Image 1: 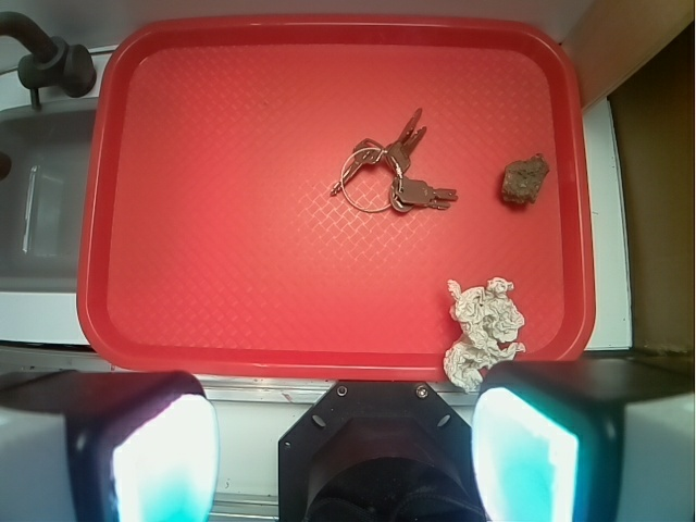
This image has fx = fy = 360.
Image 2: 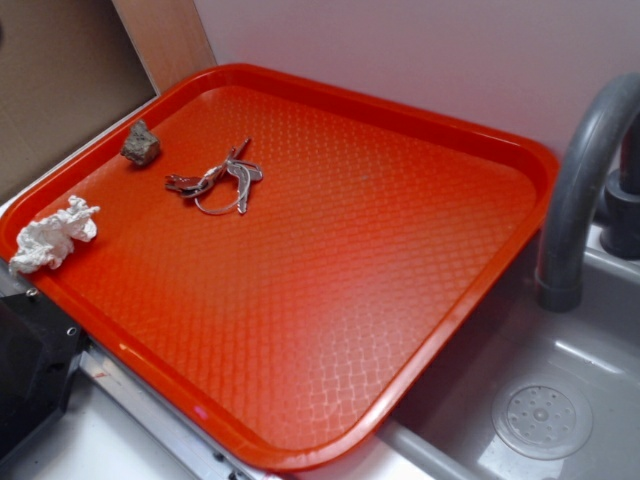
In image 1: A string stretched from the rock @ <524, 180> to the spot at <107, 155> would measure 34.2 centimetres.
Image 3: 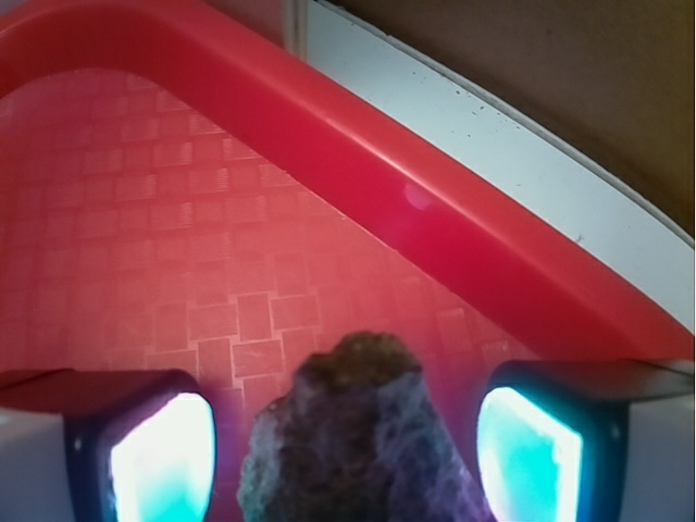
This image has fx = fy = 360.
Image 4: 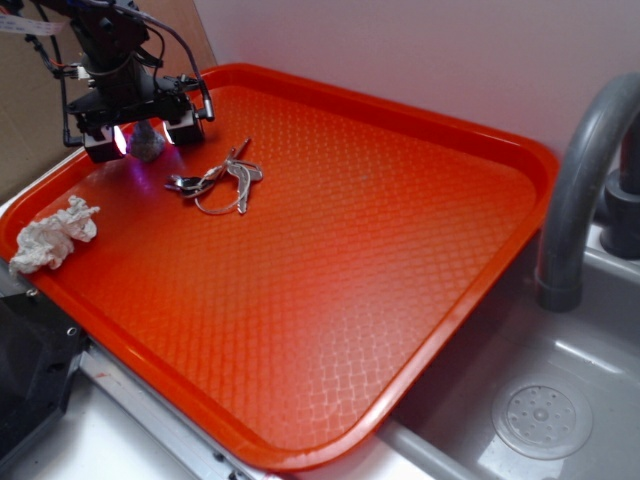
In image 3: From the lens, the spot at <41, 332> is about 7.0 centimetres away.
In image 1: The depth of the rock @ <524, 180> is 27.2 centimetres.
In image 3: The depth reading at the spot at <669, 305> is 8.9 centimetres.
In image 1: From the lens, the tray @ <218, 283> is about 29.0 centimetres away.
